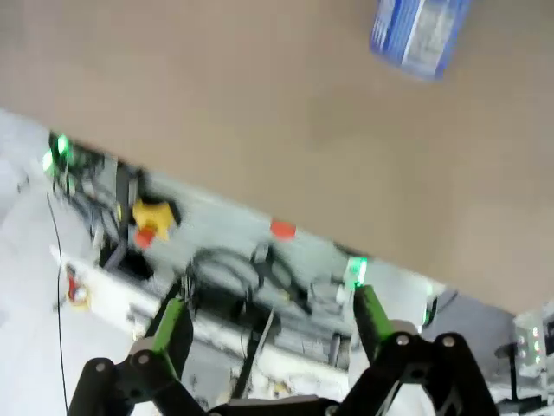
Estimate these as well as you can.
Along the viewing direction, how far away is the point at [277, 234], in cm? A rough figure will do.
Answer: 45 cm.
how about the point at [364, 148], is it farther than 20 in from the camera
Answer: No.
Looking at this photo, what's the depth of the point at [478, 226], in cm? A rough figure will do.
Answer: 28 cm.
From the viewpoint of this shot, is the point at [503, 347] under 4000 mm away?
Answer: Yes.
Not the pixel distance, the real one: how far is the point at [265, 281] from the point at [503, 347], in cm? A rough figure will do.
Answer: 281 cm.
